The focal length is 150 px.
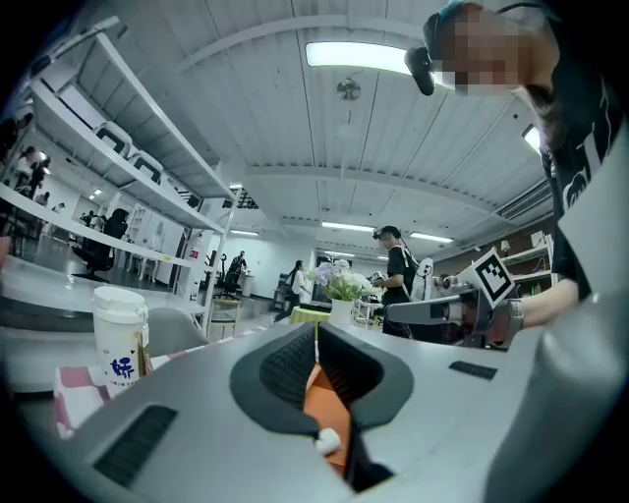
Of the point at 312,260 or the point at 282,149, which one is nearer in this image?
the point at 282,149

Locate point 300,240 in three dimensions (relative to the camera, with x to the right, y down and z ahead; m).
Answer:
(-0.452, -0.305, 4.621)

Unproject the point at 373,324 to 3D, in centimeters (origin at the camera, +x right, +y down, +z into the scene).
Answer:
(205.8, 260.6, 464.5)

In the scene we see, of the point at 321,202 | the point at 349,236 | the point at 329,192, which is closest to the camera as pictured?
the point at 329,192

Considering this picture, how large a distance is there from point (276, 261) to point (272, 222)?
4.116 feet

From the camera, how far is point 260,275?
14.950 ft

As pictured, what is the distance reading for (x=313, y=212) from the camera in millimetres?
3860

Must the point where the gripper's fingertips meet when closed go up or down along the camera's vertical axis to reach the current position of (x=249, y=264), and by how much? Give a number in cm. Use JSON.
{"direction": "down", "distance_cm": 43.2}

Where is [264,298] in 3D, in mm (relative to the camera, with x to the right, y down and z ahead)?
(-1625, 1581, 4588)

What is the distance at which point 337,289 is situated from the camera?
1.545 ft

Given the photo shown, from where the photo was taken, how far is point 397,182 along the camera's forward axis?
2.100 meters

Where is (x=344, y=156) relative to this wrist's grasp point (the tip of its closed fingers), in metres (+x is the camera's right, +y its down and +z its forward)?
(0.376, -1.257, 1.602)

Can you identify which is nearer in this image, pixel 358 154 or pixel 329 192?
pixel 358 154

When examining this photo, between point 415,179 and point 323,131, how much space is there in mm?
1682

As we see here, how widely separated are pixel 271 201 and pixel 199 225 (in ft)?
8.070

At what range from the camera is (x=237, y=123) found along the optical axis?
1555 mm

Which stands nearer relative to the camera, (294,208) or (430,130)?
(430,130)

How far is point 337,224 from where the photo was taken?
11.055ft

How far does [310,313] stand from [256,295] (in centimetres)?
351.6

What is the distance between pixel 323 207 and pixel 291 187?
97.7cm

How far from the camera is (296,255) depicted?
456.6cm

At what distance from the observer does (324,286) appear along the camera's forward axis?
483 millimetres

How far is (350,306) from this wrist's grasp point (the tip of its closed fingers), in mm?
410

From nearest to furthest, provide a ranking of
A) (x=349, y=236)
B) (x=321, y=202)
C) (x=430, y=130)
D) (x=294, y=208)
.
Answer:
(x=430, y=130) < (x=321, y=202) < (x=294, y=208) < (x=349, y=236)

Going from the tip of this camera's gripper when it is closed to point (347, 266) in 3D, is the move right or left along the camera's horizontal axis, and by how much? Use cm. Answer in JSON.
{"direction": "right", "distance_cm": 10.1}

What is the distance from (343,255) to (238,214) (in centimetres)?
365.8

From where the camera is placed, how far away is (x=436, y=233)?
11.930 feet
